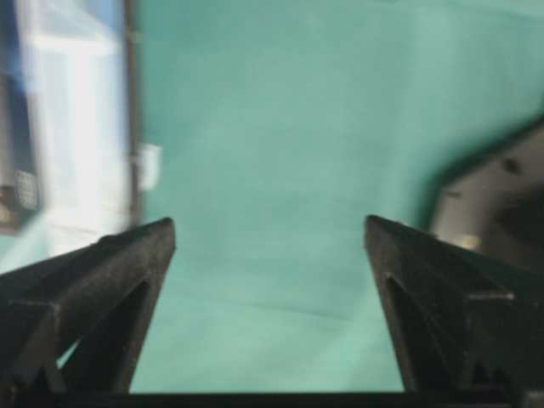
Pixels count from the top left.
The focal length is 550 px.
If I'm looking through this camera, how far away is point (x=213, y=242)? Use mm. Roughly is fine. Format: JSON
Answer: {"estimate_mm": 410}
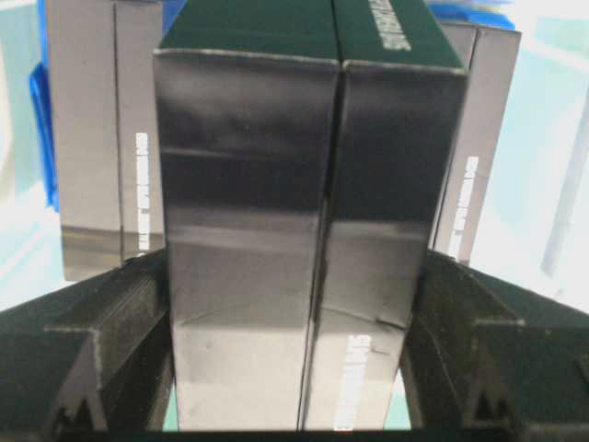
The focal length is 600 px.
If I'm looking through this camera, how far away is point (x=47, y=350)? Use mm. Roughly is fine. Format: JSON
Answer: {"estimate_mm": 82}
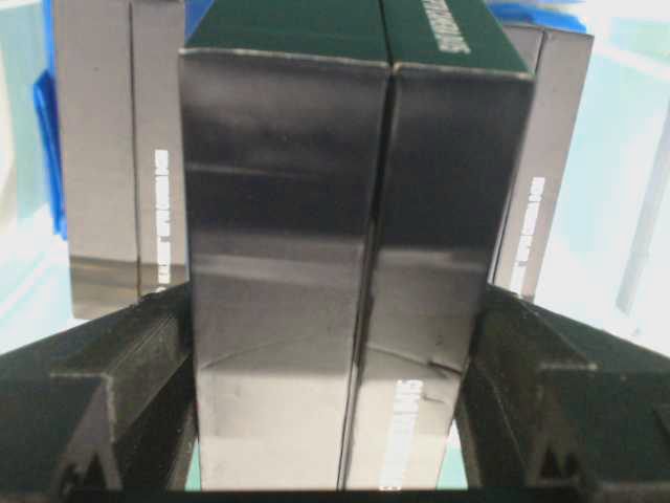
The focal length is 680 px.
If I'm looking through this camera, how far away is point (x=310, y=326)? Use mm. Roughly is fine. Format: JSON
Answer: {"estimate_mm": 121}
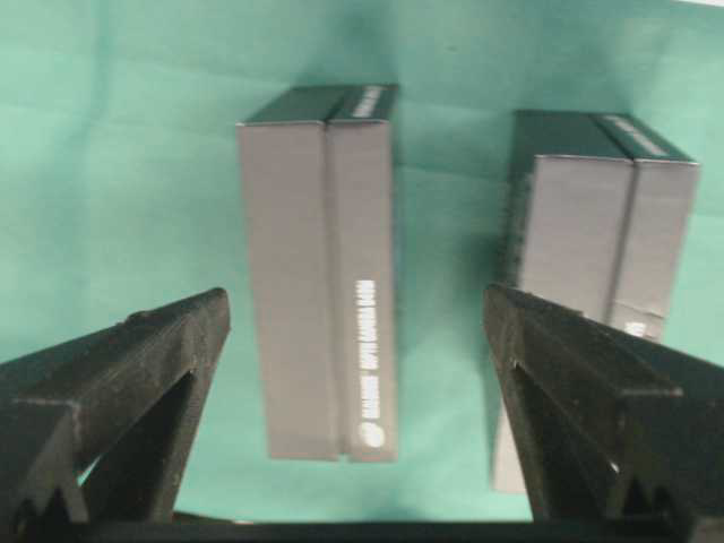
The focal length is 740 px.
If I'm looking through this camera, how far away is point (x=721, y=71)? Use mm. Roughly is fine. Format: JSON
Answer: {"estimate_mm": 314}
